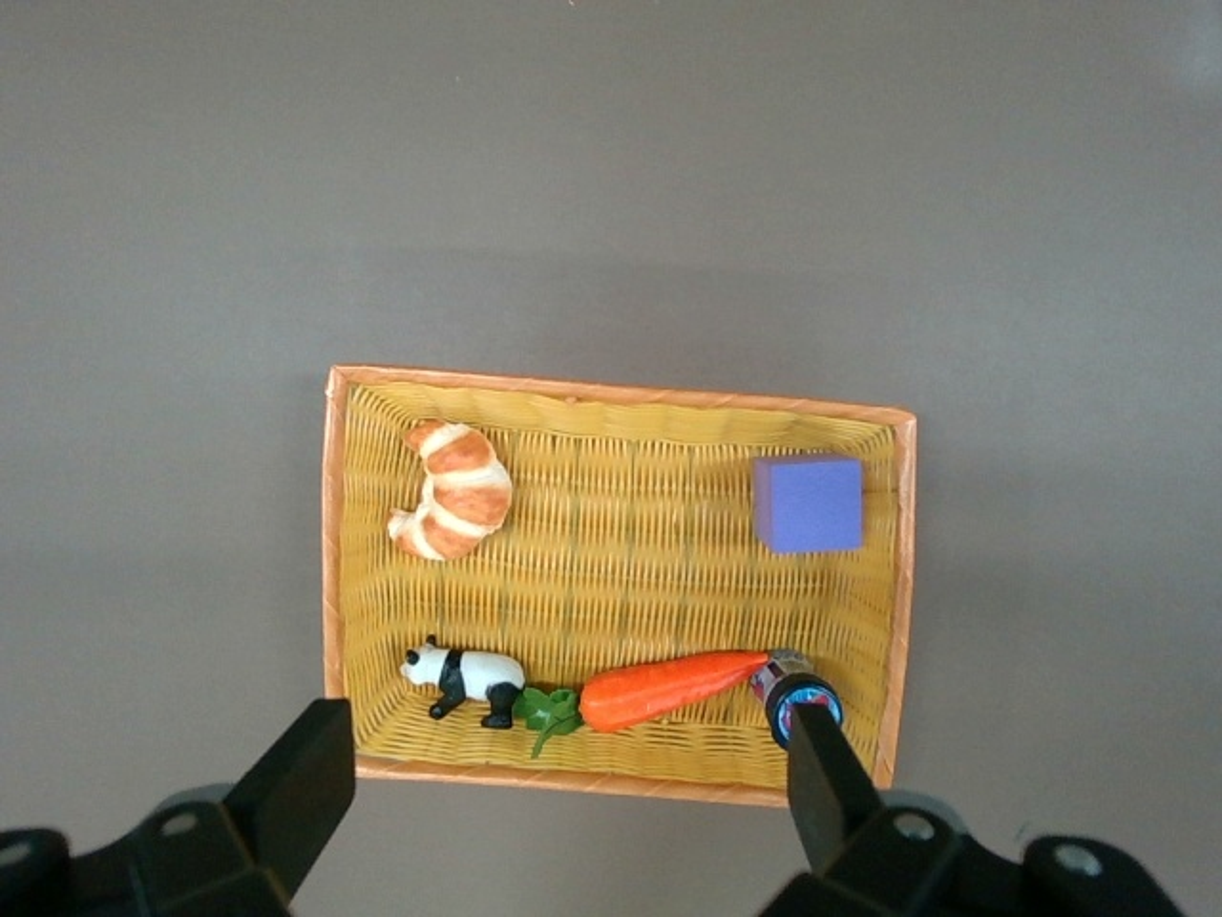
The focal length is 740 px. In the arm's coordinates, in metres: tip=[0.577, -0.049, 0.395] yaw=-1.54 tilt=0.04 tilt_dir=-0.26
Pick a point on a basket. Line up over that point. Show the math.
Basket: at (625, 558)
Spot straight below the gripper: (598, 523)
Gap right in the picture ≈ 0.020 m
Gap up in the picture ≈ -0.028 m
Picture right, in the arm's axes = (cos(yaw), sin(yaw)) = (cos(-1.54), sin(-1.54)) = (0.031, -1.000)
Picture up, in the arm's axes = (-sin(yaw), cos(yaw)) = (1.000, 0.031)
Move = gap right × picture right + gap up × picture up = 0.020 × (0.031, -1.000) + (-0.028) × (1.000, 0.031) = (-0.027, -0.021) m
Goal = tip + move = (0.577, -0.049) + (-0.027, -0.021) = (0.550, -0.070) m
Distance to move = √((-0.027)² + (-0.021)²) = 0.034 m
Lined up already (within 0.02 m)? 0.034 ≥ 0.02, so no
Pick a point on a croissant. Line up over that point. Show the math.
Croissant: at (464, 497)
Spot straight below the gripper: (598, 523)
Gap right in the picture ≈ -0.089 m
Gap up in the picture ≈ 0.026 m
Picture right, in the arm's axes = (cos(yaw), sin(yaw)) = (cos(-1.54), sin(-1.54)) = (0.031, -1.000)
Picture up, in the arm's axes = (-sin(yaw), cos(yaw)) = (1.000, 0.031)
Move = gap right × picture right + gap up × picture up = -0.089 × (0.031, -1.000) + 0.026 × (1.000, 0.031) = (0.023, 0.090) m
Goal = tip + move = (0.577, -0.049) + (0.023, 0.090) = (0.600, 0.041) m
Distance to move = √(0.023² + 0.090²) = 0.093 m
Lined up already (within 0.02 m)? 0.093 ≥ 0.02, so no
